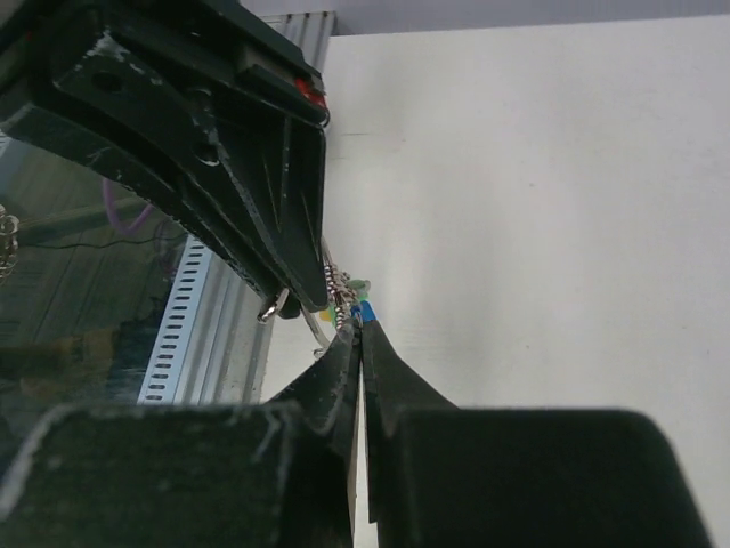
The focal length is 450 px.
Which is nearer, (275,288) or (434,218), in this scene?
(275,288)

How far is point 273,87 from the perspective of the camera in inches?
6.32

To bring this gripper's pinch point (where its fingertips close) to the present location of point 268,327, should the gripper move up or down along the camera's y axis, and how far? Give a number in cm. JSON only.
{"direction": "down", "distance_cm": 3.4}

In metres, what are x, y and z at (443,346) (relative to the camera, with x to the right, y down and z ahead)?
(0.074, 0.067, 0.429)

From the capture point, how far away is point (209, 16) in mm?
139

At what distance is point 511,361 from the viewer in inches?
16.32

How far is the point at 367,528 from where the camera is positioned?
0.076 metres

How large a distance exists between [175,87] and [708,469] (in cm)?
45.4

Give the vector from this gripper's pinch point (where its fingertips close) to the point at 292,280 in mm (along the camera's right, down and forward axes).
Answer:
(-28, -16, 27)

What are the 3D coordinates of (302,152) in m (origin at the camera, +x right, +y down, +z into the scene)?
(-0.028, -0.054, 0.193)

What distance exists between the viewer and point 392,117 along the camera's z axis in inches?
22.91

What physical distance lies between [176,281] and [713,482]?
1.768 ft

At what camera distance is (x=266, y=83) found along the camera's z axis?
158mm

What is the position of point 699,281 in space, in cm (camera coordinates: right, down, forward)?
(32.5, 0.4, 42.9)

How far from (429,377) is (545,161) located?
29.3 centimetres

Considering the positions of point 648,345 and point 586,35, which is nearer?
point 648,345

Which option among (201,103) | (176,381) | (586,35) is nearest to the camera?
(201,103)

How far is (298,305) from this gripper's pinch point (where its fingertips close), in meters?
0.055

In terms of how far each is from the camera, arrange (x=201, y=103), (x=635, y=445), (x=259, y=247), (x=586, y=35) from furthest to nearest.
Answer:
(x=586, y=35) > (x=259, y=247) > (x=201, y=103) > (x=635, y=445)

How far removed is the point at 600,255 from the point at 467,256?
135mm

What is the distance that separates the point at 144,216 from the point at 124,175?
17.53 inches

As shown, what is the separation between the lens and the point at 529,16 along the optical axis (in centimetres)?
67.4

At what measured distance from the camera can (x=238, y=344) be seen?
45.8 cm

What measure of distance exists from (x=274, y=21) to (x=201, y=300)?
501 millimetres

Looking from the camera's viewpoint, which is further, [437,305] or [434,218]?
[434,218]

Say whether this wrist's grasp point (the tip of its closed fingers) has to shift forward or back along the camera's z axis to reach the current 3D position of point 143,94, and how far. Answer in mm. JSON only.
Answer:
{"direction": "back", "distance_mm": 26}

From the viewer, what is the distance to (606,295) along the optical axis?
0.434m
